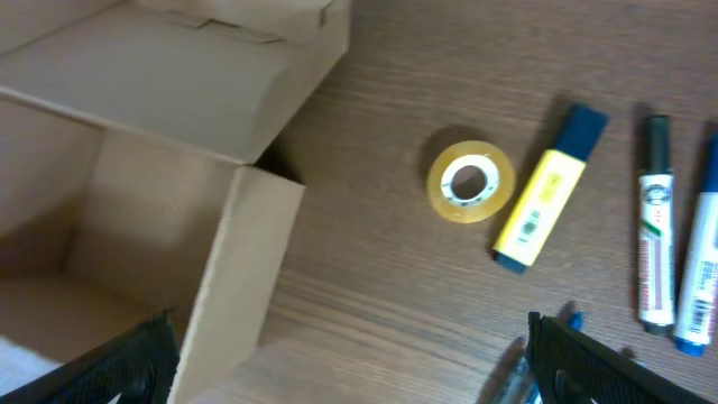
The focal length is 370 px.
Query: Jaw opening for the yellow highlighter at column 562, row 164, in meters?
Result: To fit around the yellow highlighter at column 562, row 164, the fingers should spread 0.026 m.
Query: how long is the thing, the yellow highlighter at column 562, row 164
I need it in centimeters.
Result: Physically, the yellow highlighter at column 562, row 164 is about 11.7 cm in length.
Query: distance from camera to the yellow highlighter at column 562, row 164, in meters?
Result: The yellow highlighter at column 562, row 164 lies at roughly 0.235 m from the camera.
